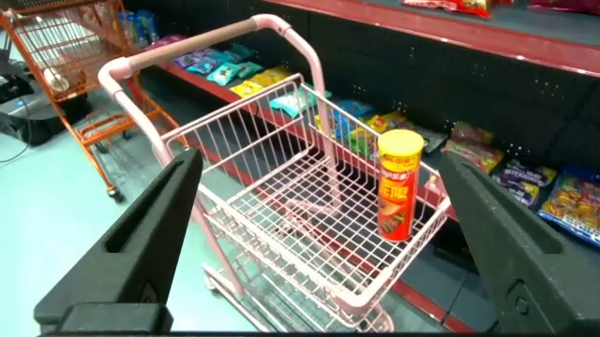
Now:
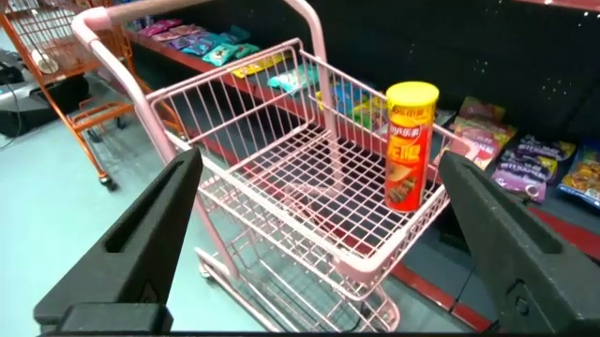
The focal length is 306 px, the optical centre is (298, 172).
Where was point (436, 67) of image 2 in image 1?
[426, 92]
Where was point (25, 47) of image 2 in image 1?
[37, 65]
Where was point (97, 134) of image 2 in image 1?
[103, 145]
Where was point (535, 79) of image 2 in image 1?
[520, 108]
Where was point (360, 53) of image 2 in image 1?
[358, 77]
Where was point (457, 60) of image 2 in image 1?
[448, 87]
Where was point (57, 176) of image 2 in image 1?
[65, 187]
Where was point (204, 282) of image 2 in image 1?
[210, 293]
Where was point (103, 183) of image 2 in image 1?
[111, 195]
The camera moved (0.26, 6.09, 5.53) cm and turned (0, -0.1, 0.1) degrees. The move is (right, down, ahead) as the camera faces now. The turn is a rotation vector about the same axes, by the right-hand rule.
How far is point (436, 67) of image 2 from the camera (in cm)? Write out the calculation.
Same point in image 1: (426, 92)
Lens distortion: small
Corrected for the turn = (426, 92) rotated by (0, 0.1, -0.1) degrees = (426, 92)
Disparity in y = 92 − 67 = 25 px
Pixels from centre = 92 − 172 = -80 px
Depth = (focal length × move down − pixels from centre × move ahead) / disparity = (306 × 6.09 − (-80) × 5.53) / 25 = (1863.54 − (-442.4)) / 25 = 2305.94 / 25 = 92.2 cm
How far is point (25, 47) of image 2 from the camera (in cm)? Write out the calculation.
Same point in image 1: (37, 65)
Lens distortion: small
Corrected for the turn = (37, 65) rotated by (0, 0.1, -0.1) degrees = (38, 66)
Disparity in y = 66 − 47 = 19 px
Pixels from centre = 66 − 172 = -106 px
Depth = (focal length × move down − pixels from centre × move ahead) / disparity = (306 × 6.09 − (-106) × 5.53) / 19 = (1863.54 − (-586.18)) / 19 = 2449.72 / 19 = 128.9 cm
